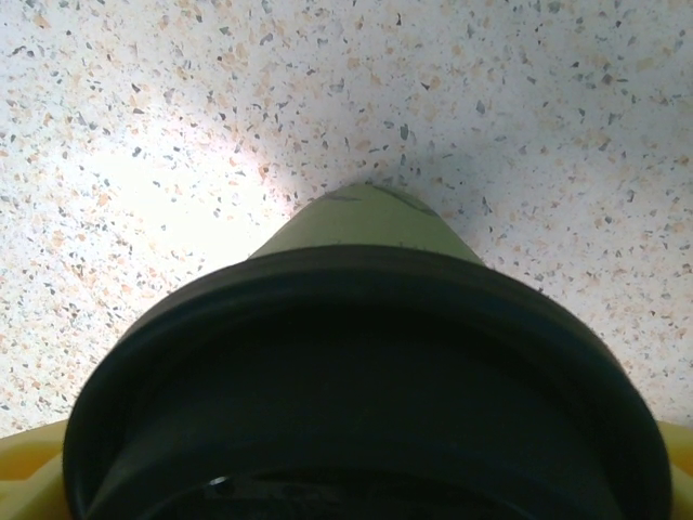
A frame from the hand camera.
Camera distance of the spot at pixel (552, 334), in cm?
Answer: about 4.9 centimetres
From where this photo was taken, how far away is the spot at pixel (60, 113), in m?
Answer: about 0.150 metres
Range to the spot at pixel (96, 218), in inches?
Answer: about 6.5 inches
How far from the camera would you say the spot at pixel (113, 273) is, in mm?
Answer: about 174 millimetres
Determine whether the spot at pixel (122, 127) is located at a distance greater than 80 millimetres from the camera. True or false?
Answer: true
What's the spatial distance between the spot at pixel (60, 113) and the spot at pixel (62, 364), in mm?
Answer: about 113 millimetres
